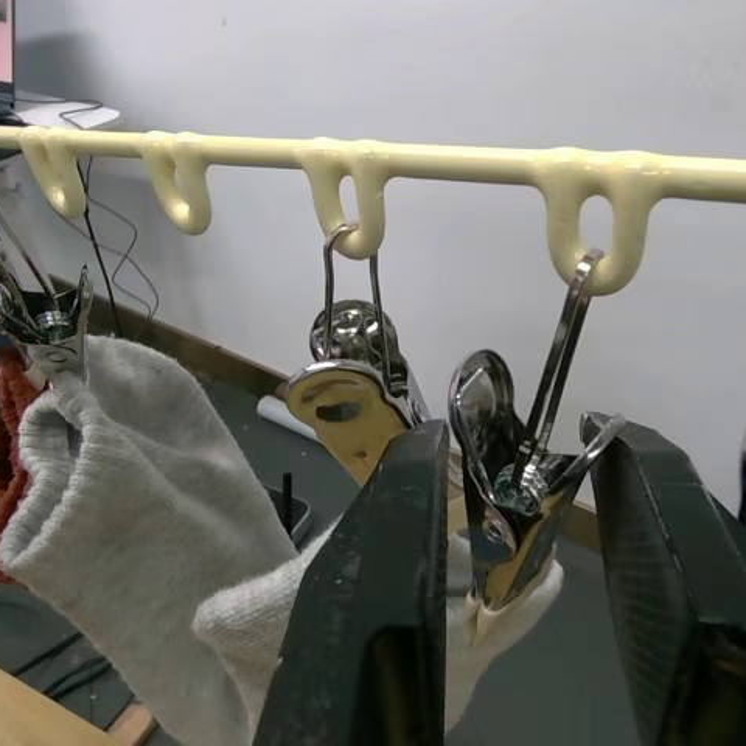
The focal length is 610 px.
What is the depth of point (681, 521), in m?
0.070
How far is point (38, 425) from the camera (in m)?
0.161
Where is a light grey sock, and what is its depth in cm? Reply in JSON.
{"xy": [146, 513], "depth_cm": 17.0}
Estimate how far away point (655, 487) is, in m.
0.076
